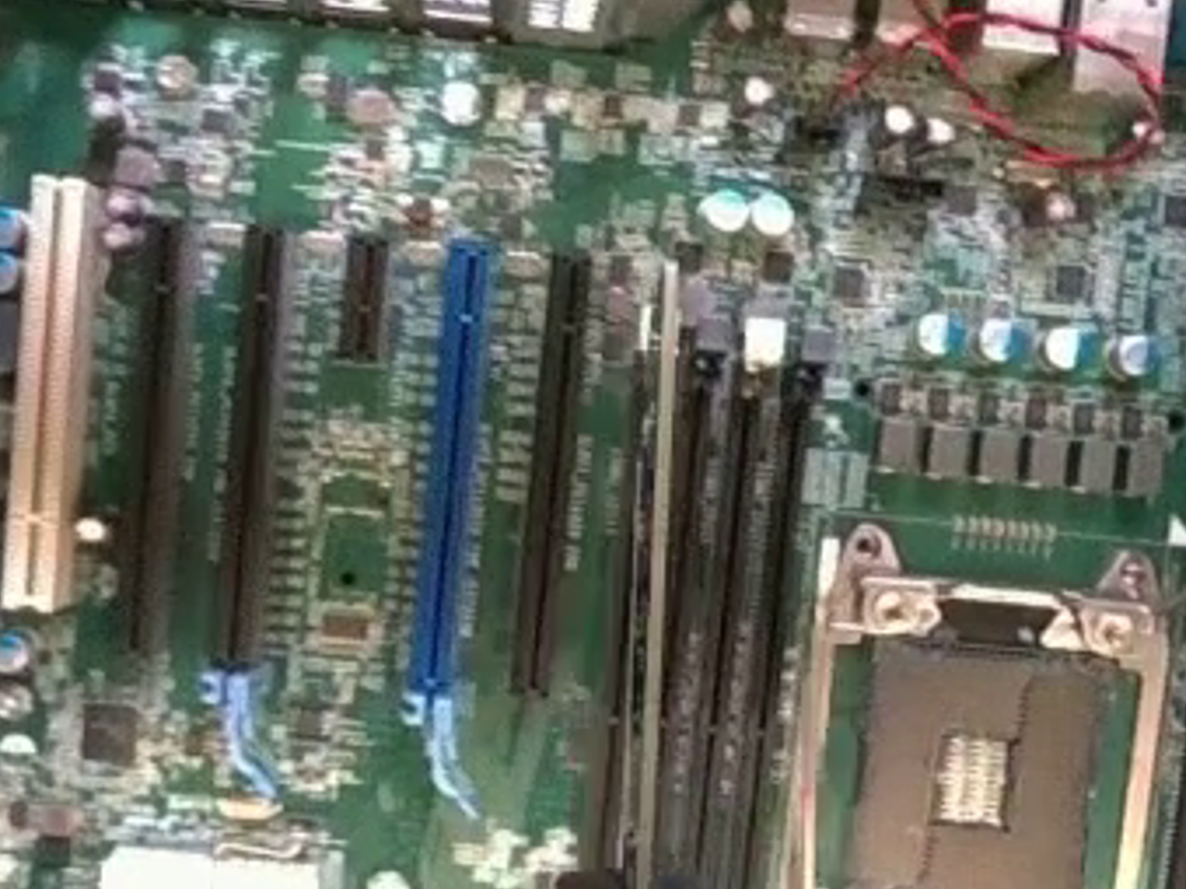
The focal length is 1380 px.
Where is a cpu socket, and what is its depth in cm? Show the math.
Location: (977, 768)
Edges: (796, 755), (1147, 790)
Size in pixels = sqrt((1147 - 796)^2 + (790 - 755)^2) = 353 px
True size ≈ 7.6 cm
Distance from the camera = focal length * true size / size in pixels = 1380 * 7.6 / 353 = 29.7 cm
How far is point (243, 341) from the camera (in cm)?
27.1
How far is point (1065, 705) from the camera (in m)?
0.29
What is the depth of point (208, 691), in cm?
27.5
